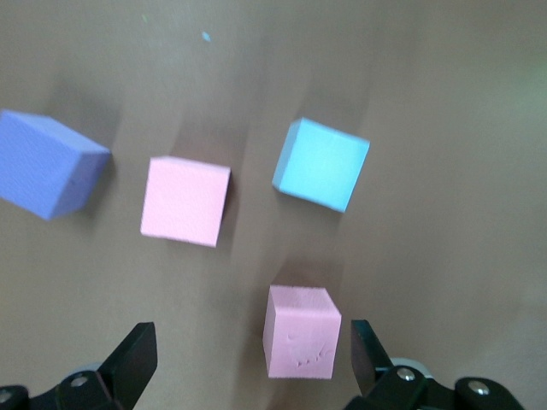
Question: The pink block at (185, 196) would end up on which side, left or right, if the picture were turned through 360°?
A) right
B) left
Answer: B

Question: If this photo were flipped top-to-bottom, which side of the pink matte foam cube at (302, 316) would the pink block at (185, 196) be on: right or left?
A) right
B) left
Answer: B

